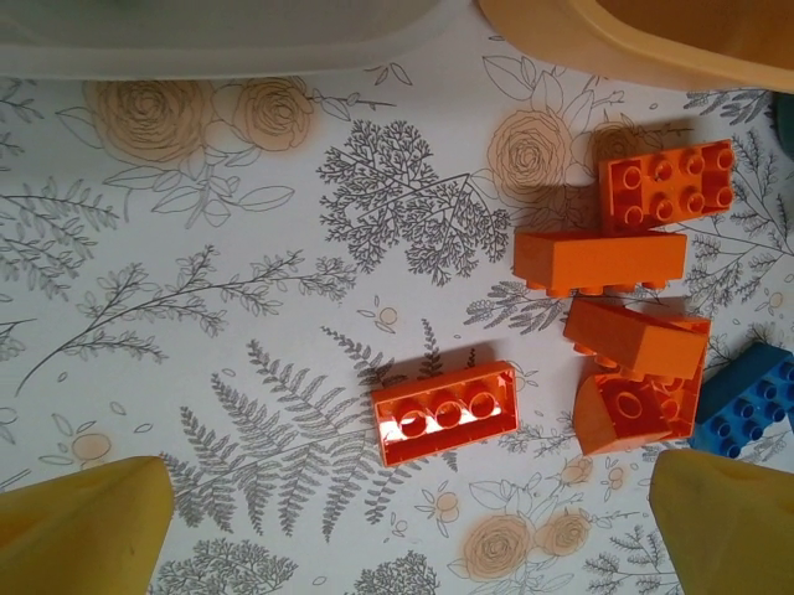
- Give the distance from the end effector fingertips to the lone orange brick.
(A) 12.4 centimetres
(B) 7.2 centimetres
- (A)
- What's the distance from my viewpoint to the orange tub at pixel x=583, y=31?
(A) 21.9 centimetres
(B) 8.7 centimetres
(C) 13.8 centimetres
- (C)
- How far laterally do the gripper fingers have to travel to be aligned with the orange tub?
(A) right 5.1 centimetres
(B) left 5.1 centimetres
- (A)
